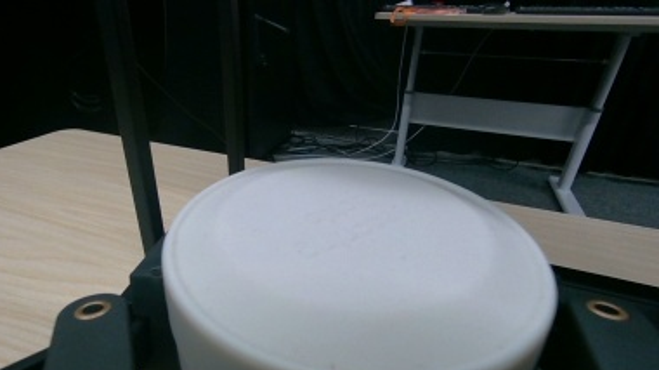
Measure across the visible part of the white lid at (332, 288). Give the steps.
Real size ≈ 7.0 cm
Edge pixels: (165, 288), (555, 288)
Size in the image = 555 - 165 = 390 px
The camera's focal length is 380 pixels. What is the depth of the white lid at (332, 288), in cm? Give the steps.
Depth = focal length × real size / size in the image = 380 × 7.0 / 390 = 6.8 cm
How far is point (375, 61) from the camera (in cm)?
203.8
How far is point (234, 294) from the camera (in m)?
0.065
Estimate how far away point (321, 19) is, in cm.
202.9
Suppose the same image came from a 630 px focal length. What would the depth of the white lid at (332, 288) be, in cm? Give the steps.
Depth = focal length × real size / size in the image = 630 × 7.0 / 390 = 11.3 cm
